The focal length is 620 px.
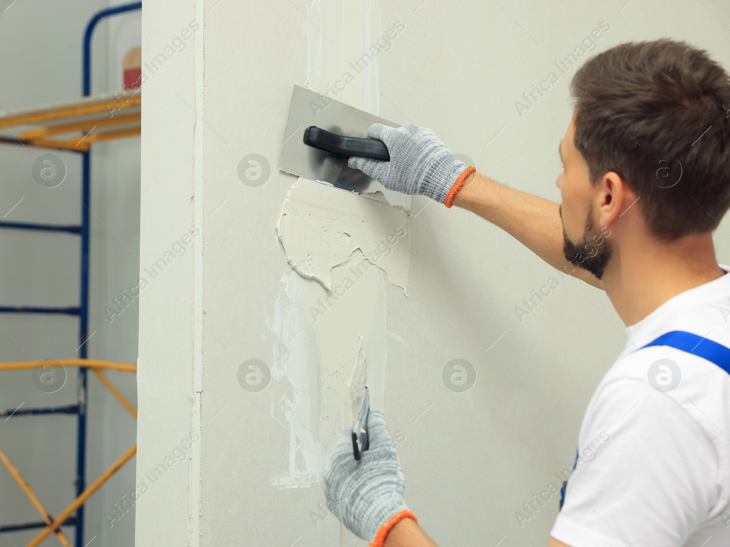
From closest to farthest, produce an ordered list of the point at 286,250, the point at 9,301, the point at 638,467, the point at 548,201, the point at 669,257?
1. the point at 638,467
2. the point at 669,257
3. the point at 286,250
4. the point at 548,201
5. the point at 9,301

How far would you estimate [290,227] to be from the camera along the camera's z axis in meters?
1.19

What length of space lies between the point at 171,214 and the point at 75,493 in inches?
84.6

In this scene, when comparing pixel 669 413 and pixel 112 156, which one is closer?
pixel 669 413

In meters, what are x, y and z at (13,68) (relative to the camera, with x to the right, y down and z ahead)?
(-1.51, -0.88, 2.64)

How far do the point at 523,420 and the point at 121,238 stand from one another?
2.00 metres

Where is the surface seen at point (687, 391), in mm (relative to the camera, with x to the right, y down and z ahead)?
(411, 150, 795)

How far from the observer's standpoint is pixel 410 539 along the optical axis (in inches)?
37.8

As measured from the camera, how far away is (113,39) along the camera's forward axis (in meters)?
2.86

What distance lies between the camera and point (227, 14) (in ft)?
3.62

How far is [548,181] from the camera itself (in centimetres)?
190

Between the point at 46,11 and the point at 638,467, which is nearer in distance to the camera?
the point at 638,467

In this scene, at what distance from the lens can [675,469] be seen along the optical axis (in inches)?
30.8

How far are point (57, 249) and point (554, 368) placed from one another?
2.18 meters

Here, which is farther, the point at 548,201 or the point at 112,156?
the point at 112,156

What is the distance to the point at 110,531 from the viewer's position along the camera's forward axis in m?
2.81

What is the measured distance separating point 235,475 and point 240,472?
0.04 feet

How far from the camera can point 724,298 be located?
92 centimetres

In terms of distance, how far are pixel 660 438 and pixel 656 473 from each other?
0.04 meters

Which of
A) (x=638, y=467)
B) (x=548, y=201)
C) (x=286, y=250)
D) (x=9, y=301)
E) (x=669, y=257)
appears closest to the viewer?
(x=638, y=467)

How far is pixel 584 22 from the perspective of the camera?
203 centimetres

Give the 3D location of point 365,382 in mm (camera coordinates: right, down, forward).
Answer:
(0, 221, 1261)

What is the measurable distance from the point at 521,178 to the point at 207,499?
1234 millimetres
